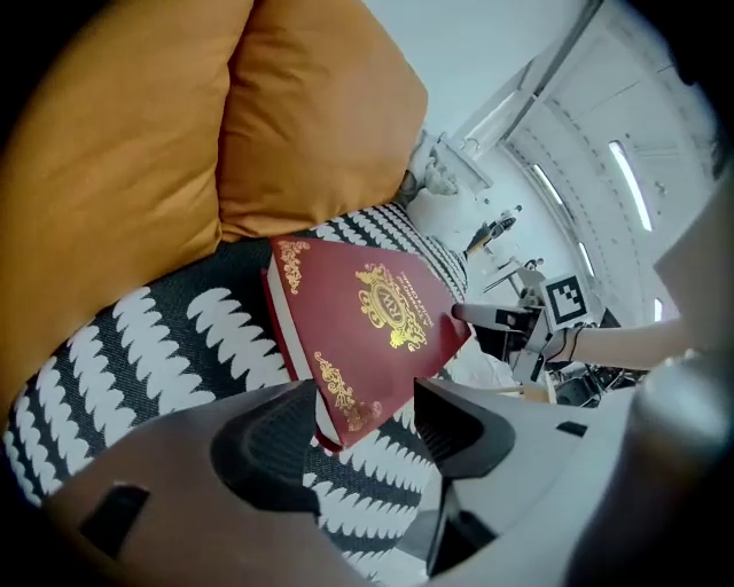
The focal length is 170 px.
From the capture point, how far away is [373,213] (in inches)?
15.79

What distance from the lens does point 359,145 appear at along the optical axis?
0.201 metres

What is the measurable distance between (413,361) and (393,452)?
130mm

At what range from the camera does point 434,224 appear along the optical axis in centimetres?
45.6

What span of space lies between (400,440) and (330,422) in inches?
5.56

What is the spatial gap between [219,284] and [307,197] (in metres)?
0.149

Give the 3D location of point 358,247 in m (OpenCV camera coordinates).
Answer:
(-0.012, -0.063, 0.206)

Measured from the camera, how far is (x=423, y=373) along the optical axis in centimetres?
15.4

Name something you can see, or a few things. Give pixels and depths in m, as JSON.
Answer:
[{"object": "book", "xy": [368, 321], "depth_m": 0.151}]

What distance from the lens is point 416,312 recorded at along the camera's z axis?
0.201 m

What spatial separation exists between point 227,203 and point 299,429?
0.701 feet

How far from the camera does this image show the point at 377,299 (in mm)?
174

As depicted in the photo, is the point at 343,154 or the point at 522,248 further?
the point at 522,248

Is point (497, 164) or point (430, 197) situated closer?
point (430, 197)

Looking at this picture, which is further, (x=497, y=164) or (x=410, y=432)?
(x=497, y=164)

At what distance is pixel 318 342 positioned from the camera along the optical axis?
0.376 feet

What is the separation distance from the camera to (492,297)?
2234 mm

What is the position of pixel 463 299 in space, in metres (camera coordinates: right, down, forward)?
(0.293, 0.004, 0.491)
